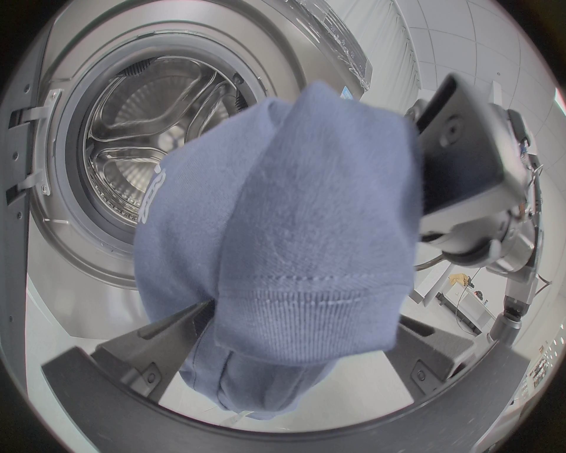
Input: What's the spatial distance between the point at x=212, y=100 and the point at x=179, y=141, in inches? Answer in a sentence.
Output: The actual distance between the point at x=212, y=100 and the point at x=179, y=141 is close to 5.8 in.
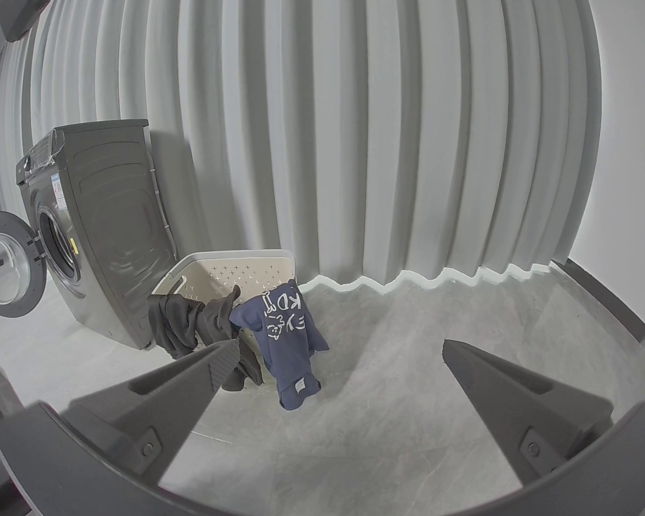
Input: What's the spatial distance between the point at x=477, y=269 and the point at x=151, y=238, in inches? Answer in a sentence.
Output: The actual distance between the point at x=477, y=269 and the point at x=151, y=238 is close to 59.2 in.
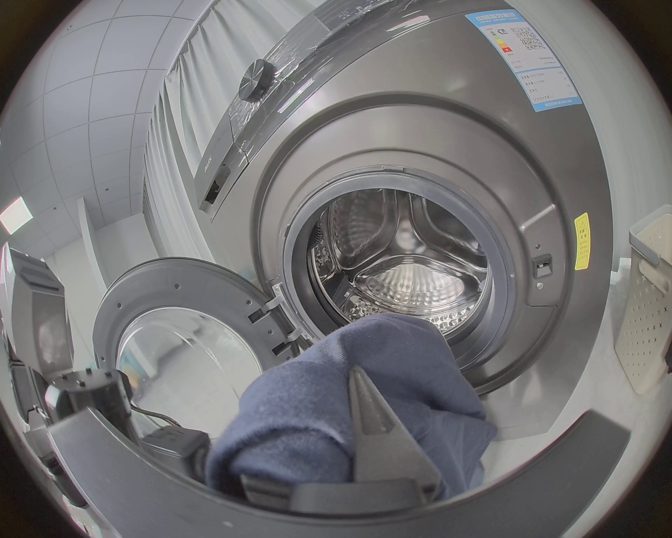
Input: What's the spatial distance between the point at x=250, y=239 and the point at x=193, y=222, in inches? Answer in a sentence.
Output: The actual distance between the point at x=250, y=239 and the point at x=193, y=222 is close to 46.7 in.
